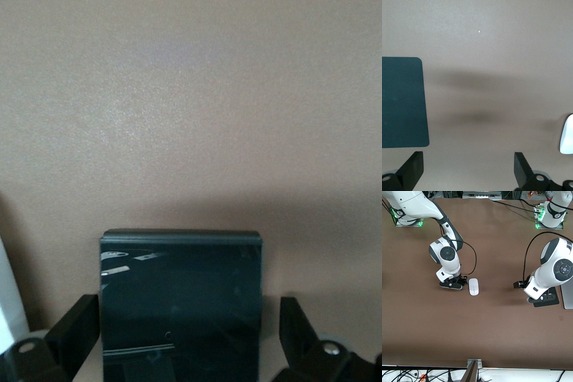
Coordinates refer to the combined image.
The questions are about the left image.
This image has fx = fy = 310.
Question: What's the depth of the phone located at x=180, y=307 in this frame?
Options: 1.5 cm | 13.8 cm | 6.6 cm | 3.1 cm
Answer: 13.8 cm

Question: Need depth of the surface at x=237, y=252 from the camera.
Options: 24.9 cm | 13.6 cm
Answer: 13.6 cm

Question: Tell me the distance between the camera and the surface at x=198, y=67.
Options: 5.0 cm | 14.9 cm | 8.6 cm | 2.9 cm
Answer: 14.9 cm

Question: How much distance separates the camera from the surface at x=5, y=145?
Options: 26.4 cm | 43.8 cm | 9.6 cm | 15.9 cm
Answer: 15.9 cm

